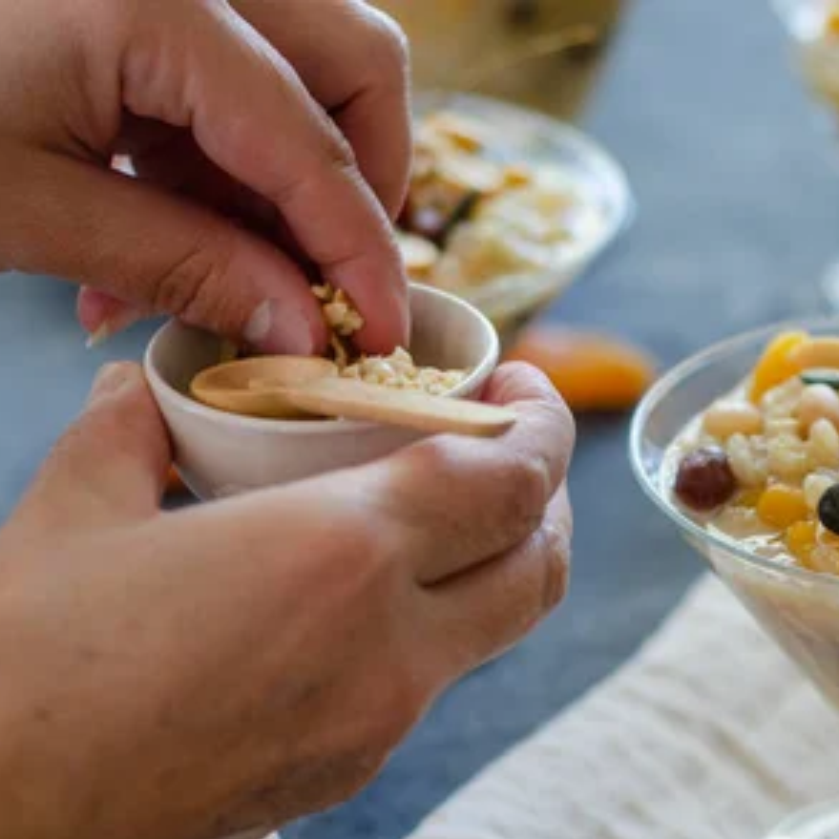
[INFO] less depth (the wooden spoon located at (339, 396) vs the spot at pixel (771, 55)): wooden spoon located at (339, 396)
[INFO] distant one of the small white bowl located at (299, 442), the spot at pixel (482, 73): spot at pixel (482, 73)
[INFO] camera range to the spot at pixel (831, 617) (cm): 60.2
